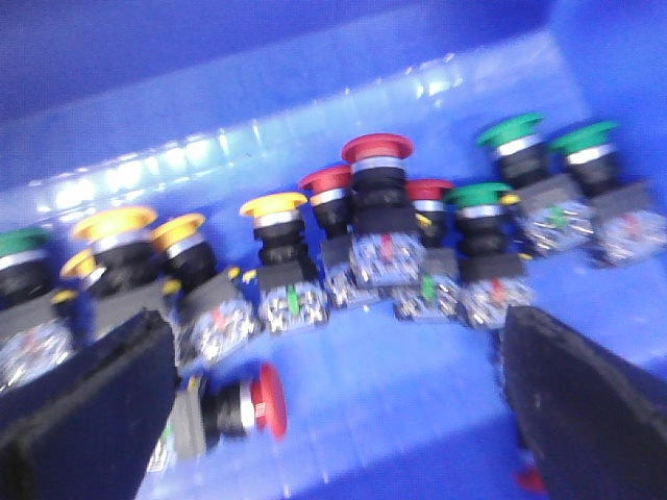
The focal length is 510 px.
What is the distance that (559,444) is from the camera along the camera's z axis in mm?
94

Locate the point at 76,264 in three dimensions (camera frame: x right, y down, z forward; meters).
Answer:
(-0.129, 0.018, 0.259)

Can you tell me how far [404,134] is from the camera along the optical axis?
31.1cm

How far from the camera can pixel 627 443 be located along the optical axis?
7.3 cm

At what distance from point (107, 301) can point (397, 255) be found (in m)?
0.135

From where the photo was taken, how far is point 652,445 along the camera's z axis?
0.220ft

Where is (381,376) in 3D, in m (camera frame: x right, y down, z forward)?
(0.027, 0.083, 0.289)

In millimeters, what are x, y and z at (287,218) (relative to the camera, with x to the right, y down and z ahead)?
(-25, -6, 272)

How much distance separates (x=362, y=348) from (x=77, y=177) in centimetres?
19.1

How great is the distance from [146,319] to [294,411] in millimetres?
197

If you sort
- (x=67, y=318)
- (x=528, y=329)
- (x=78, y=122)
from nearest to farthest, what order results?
1. (x=528, y=329)
2. (x=67, y=318)
3. (x=78, y=122)

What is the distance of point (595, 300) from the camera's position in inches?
11.60

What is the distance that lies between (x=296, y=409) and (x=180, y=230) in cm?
11.6

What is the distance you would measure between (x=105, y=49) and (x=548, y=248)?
0.257 metres

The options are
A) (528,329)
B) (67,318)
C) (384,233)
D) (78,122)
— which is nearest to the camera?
(528,329)

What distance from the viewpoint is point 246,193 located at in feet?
0.992

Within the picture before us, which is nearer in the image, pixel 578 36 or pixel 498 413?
pixel 498 413

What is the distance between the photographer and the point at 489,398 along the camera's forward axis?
28.6cm

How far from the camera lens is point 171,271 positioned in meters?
0.265

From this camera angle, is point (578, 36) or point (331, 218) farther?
point (578, 36)

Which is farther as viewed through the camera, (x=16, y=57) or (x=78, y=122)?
(x=78, y=122)

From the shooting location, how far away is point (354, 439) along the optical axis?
0.929ft

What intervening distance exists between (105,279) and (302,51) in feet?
0.582
